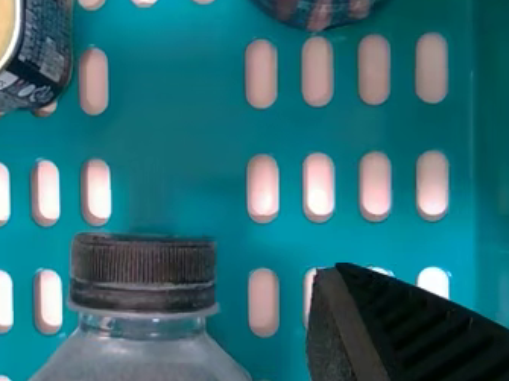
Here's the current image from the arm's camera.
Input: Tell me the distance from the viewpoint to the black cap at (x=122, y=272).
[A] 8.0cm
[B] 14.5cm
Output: B
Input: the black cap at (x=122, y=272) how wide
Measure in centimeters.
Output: 1.8cm
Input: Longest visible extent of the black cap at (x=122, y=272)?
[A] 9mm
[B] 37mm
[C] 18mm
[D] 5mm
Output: B
